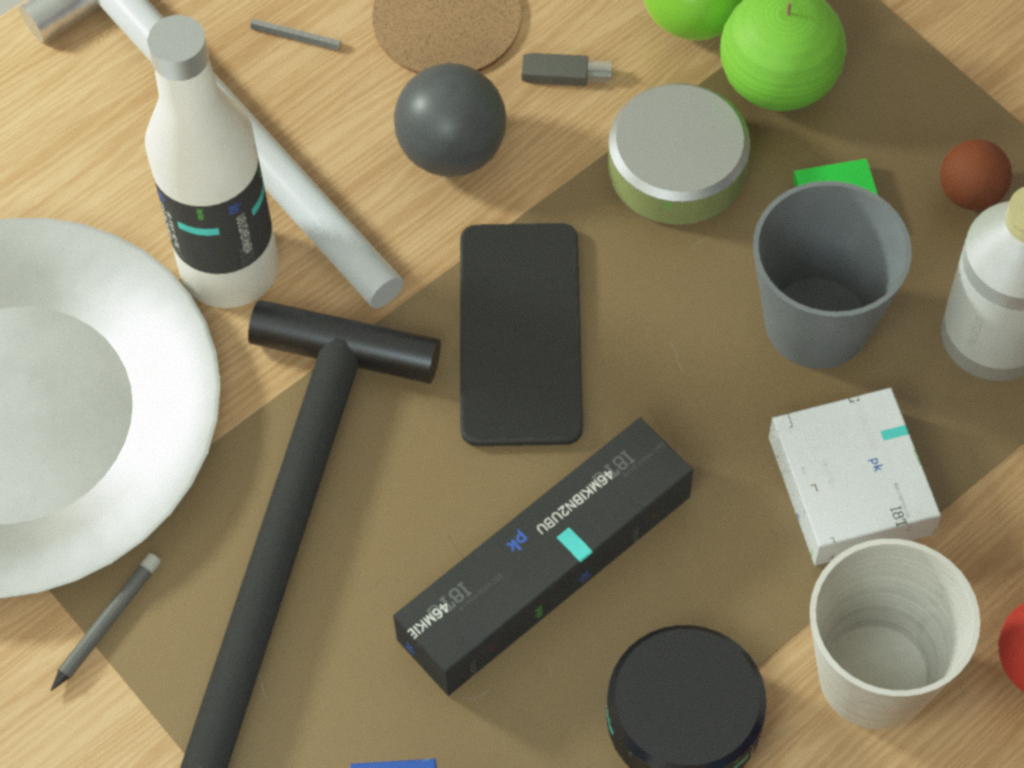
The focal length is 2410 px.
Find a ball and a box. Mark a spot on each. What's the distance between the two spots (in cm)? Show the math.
Ball: at (976, 174), depth ≈ 142.7 cm
Box: at (853, 474), depth ≈ 135.1 cm
Gap in the image plane ≈ 19.4 cm
Depth gap = 142.7 − 135.1 = 7.6 cm
Straight-line distance = √(gap in the image plane² + depth gap²) = √(19.4² + 7.6²) = 20.8 cm
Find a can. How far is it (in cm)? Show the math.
Pixel: (685, 701)
Edges: (607, 696), (765, 696)
Size in the image = 765 − 607 = 158 px
Physical size ≈ 8.4 cm
Distance from the camera = focal length × physical size ÷ size in the image = 2410 × 8.4 ÷ 158 = 128.1 cm
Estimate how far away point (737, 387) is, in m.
1.408
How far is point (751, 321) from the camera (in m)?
1.428
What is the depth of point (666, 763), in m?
1.266
